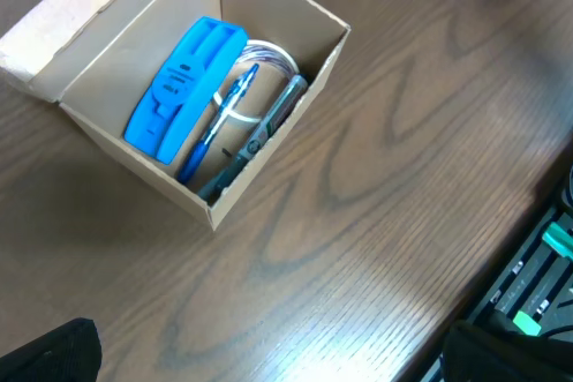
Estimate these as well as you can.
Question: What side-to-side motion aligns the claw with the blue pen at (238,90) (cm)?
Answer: left by 3

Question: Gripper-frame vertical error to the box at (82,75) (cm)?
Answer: up by 4

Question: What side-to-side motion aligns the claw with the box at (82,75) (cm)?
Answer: left by 13

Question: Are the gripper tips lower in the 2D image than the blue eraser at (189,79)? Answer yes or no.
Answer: Yes

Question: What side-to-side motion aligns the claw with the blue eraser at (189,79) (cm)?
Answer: left by 7

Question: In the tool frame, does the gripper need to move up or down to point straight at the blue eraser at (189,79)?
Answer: up

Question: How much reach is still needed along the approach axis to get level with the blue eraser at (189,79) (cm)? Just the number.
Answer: 28

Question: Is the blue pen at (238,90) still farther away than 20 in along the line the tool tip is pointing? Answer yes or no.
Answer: No

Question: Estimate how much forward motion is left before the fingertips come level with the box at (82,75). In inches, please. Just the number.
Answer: 8

